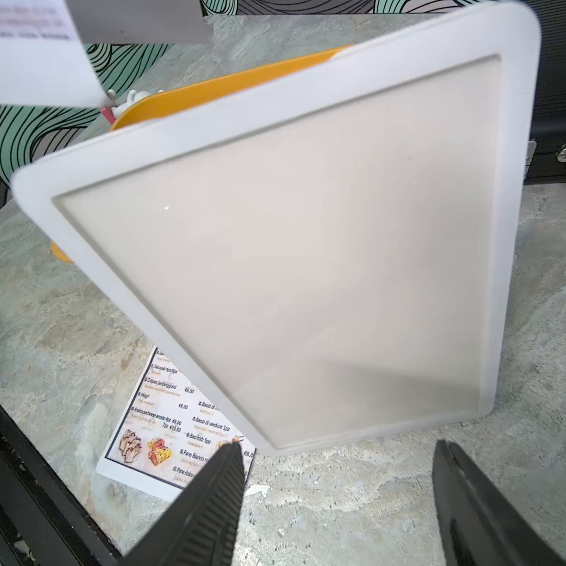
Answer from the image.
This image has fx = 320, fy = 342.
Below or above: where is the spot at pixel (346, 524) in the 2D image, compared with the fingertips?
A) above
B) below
B) below
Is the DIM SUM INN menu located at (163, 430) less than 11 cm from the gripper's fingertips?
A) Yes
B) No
B) No
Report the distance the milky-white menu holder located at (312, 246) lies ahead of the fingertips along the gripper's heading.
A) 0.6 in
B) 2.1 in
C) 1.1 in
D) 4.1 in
B) 2.1 in
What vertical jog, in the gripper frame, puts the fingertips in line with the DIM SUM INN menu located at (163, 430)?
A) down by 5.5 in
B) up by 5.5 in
A) down by 5.5 in
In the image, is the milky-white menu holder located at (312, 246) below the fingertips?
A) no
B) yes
A) no
